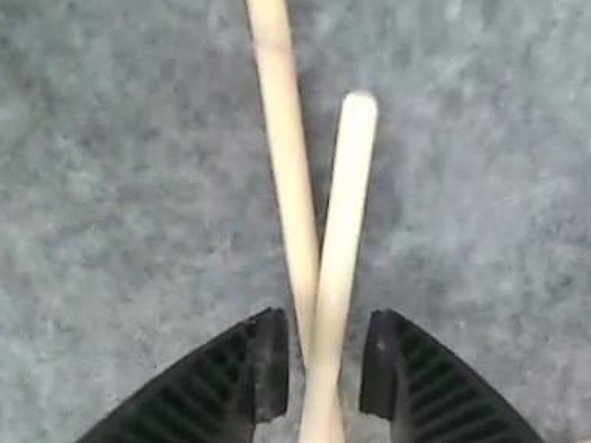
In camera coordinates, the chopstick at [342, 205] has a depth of 119 millimeters.
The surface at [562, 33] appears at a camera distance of 110 millimeters.
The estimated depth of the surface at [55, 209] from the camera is 128 millimeters.
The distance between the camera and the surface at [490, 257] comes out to 126 millimeters.
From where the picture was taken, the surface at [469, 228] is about 124 millimeters away.
